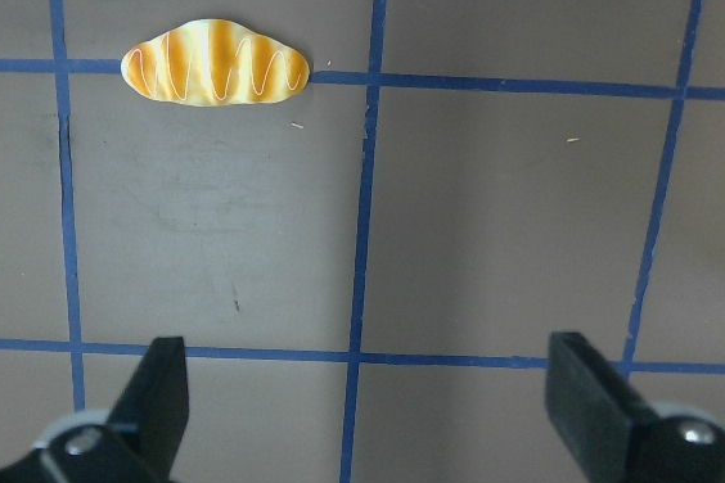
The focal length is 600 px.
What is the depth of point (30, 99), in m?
0.459
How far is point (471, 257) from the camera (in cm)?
49.5
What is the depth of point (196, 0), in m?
0.441
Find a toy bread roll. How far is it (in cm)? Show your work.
Pixel: (215, 63)
Edge pixels: (121, 62), (307, 62)
Size in the image = 307 - 121 = 186 px
Real size: about 13.3 cm
Depth = focal length * real size / size in the image = 600 * 13.3 / 186 = 42.9 cm
